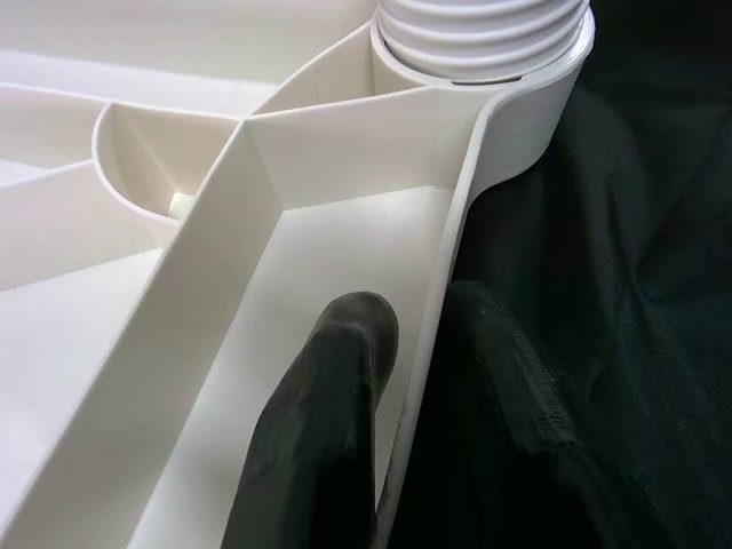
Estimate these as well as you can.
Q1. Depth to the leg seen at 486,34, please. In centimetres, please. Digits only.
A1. 10.1

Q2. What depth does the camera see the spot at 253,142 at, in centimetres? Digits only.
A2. 13.7

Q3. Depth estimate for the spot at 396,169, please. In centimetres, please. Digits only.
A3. 14.1

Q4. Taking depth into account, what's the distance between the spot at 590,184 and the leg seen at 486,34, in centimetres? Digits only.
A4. 5.4

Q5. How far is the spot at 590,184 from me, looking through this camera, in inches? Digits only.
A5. 5.1

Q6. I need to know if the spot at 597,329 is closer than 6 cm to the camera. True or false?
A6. False.

